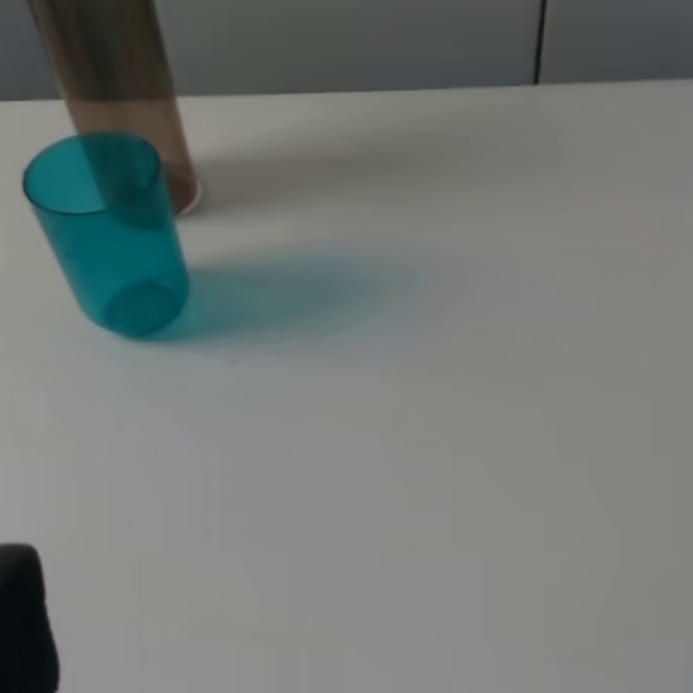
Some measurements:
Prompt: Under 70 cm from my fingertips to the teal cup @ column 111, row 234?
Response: yes

